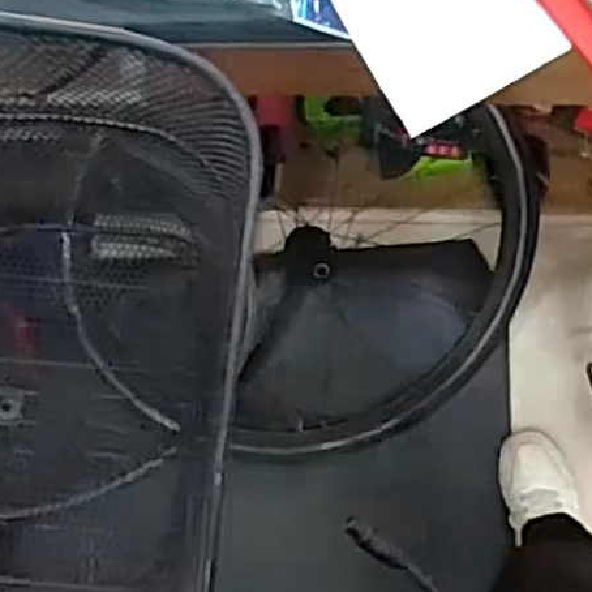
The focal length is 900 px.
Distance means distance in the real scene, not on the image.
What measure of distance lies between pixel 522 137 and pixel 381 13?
70.9 cm

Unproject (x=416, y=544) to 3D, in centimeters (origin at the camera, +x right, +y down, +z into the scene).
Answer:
(18.8, 38.3, 137.5)

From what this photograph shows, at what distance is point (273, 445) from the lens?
1.37 m

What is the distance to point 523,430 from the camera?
1358 mm

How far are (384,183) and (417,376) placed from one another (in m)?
0.31

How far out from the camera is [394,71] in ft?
1.78

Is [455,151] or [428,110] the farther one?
[455,151]

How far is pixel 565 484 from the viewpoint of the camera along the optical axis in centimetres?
129.8

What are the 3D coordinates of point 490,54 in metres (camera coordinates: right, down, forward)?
(0.120, -0.148, 0.541)

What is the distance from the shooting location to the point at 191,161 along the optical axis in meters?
1.18

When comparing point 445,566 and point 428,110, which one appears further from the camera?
point 445,566

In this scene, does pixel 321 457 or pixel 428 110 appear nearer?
pixel 428 110

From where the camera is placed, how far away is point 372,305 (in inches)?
54.10

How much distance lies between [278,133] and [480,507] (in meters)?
0.65

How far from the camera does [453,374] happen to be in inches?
54.51

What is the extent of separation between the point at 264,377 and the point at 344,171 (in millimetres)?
334

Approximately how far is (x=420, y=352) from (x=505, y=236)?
0.751 feet

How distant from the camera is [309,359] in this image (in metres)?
1.37

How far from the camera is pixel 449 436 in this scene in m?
1.38

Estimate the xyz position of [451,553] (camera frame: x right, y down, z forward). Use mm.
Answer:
(242, 397, 1370)

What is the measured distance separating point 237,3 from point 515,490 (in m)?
0.94
